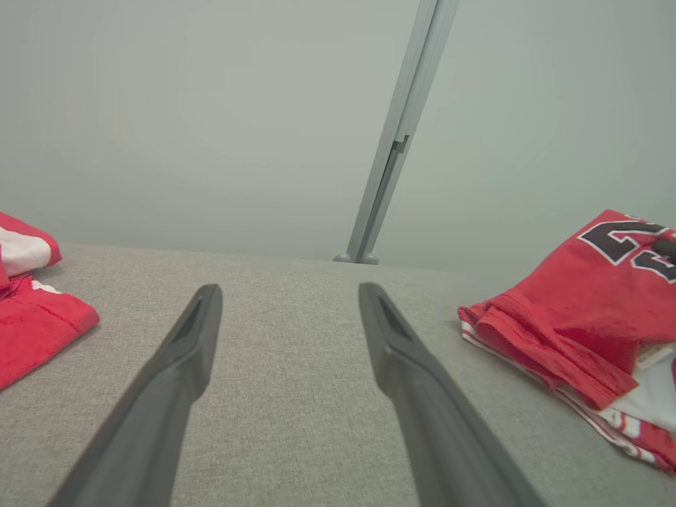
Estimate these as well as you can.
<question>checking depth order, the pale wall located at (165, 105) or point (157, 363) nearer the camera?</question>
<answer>point (157, 363)</answer>
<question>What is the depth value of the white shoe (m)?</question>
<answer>I can't find the white shoe in this picture.</answer>
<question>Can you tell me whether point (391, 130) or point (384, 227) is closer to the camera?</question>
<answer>point (391, 130)</answer>
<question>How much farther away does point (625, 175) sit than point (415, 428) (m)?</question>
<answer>0.828 metres</answer>
